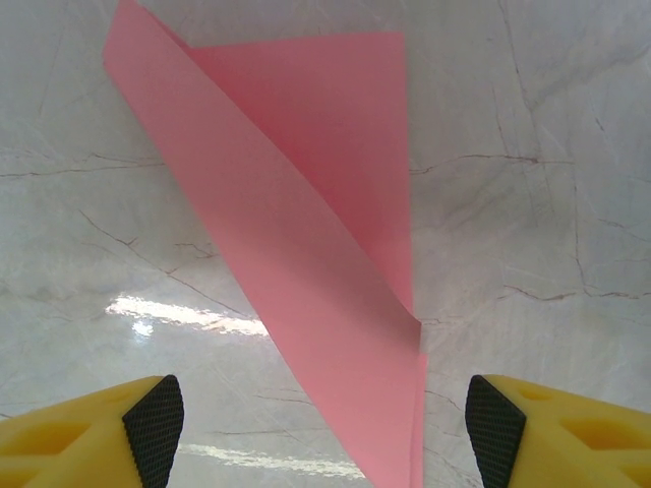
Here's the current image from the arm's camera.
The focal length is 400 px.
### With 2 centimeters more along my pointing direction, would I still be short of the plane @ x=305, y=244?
yes

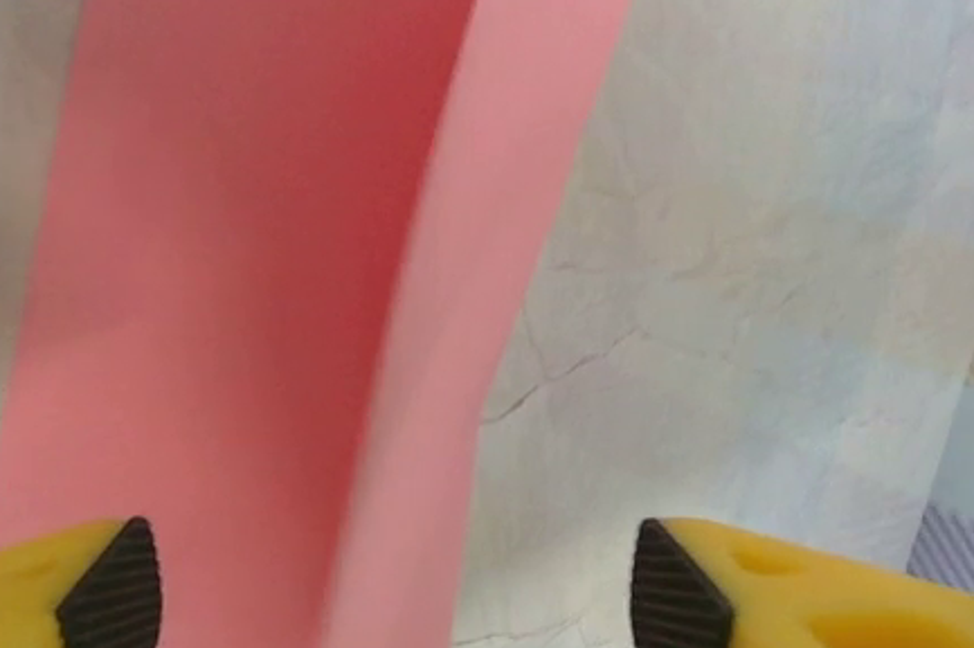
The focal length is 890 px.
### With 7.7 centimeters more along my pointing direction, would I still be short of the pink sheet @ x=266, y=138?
no

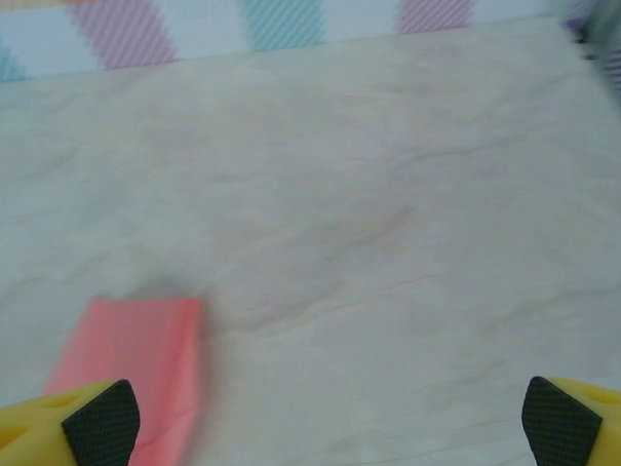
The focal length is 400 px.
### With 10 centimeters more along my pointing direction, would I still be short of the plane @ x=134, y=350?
yes

